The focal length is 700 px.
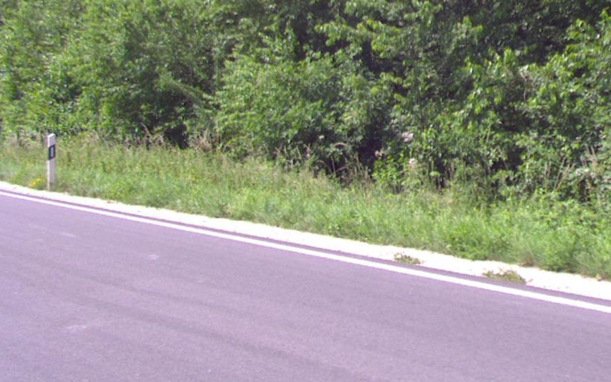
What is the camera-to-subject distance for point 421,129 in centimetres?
1350

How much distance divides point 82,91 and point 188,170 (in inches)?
548

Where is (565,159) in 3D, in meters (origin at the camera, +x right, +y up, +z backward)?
(4.37, 0.49, -11.42)

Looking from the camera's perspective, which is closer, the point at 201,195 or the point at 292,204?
the point at 292,204

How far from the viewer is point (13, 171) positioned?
59.7 feet

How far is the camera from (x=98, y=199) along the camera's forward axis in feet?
43.9

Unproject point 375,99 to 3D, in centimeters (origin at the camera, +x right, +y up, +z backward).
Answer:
(136, 170, -1338)

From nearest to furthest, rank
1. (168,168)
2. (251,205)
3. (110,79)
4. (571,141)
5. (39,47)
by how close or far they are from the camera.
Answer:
(251,205) → (571,141) → (168,168) → (110,79) → (39,47)

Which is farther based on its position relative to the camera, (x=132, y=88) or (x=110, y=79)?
(x=132, y=88)

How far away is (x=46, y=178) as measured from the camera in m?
14.9

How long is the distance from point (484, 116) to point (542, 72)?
1308mm

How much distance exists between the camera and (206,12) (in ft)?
69.6

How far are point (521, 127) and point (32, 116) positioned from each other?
18.1m

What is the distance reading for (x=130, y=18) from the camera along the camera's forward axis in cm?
1903

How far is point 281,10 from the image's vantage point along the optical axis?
1701cm

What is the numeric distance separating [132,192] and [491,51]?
8315mm

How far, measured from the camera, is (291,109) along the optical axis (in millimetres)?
14892

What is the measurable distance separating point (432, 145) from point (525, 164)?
1.75 meters

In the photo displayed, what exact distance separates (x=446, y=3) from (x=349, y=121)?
9.72 feet

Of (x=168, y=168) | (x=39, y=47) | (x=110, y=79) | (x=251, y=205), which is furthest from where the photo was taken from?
(x=39, y=47)

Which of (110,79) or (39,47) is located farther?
(39,47)

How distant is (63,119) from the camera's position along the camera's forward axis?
24.2m

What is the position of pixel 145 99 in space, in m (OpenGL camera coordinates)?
(-4.32, 2.44, -19.90)
